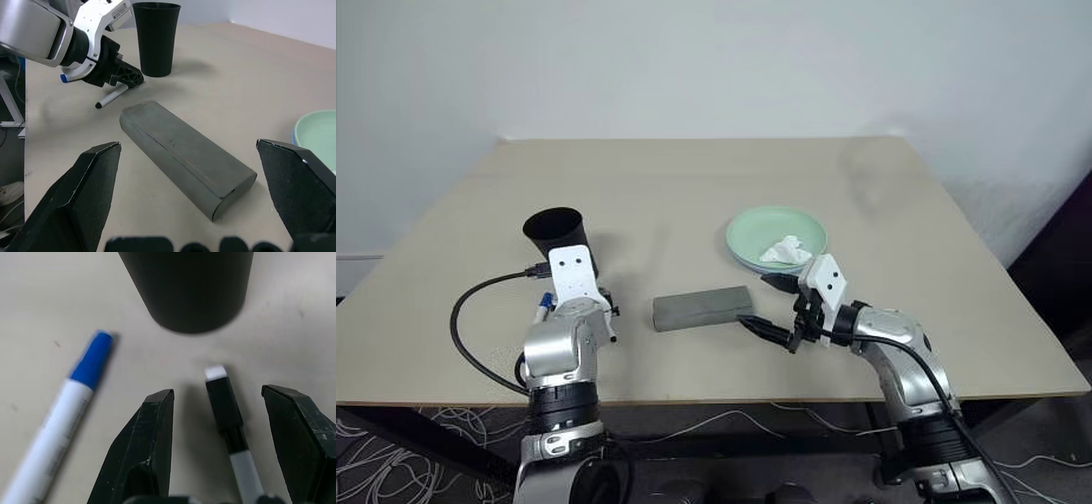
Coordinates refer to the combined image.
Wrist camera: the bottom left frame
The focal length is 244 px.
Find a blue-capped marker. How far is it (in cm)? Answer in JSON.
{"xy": [61, 423], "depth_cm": 11.3}
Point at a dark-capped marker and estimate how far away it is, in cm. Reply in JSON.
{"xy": [226, 417], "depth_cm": 11.0}
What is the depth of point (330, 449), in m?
0.06
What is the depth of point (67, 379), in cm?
12.3
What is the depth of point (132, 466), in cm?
6.1
